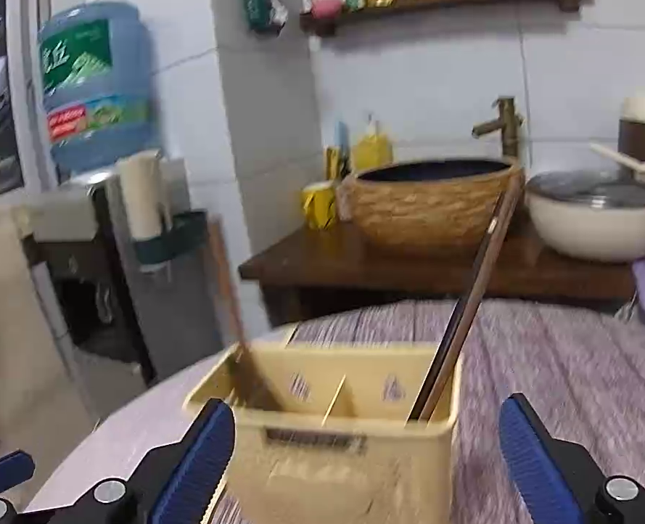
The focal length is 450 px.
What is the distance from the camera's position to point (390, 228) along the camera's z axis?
0.828 metres

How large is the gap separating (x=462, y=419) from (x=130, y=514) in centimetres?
37.4

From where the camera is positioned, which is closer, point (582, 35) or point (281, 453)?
point (281, 453)

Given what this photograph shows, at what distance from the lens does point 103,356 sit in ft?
3.273

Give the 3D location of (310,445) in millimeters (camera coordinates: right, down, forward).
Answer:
(-7, 87, 202)

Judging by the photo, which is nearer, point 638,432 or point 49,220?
point 638,432

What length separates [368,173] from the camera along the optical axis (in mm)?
1019

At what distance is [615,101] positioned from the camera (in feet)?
2.872

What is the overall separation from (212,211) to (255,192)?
0.370ft

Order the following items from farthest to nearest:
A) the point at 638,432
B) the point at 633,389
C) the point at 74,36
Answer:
the point at 74,36 → the point at 633,389 → the point at 638,432

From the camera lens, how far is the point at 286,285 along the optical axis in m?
0.955

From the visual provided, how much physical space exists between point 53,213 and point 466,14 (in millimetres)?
1104

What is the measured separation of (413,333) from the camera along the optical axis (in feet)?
1.822

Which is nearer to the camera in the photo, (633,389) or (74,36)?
(633,389)

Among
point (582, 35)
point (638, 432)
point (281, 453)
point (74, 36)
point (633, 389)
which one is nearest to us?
point (281, 453)

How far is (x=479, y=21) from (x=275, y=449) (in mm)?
1114

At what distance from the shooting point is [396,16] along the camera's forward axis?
3.469 feet

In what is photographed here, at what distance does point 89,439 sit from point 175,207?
671mm

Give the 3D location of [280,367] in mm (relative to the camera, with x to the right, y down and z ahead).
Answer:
(-27, 66, 276)

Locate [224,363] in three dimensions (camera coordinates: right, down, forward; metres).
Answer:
(-0.061, 0.061, 0.264)

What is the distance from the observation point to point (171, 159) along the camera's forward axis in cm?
101.7

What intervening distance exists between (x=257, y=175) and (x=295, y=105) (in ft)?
0.860

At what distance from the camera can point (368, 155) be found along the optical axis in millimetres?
1161
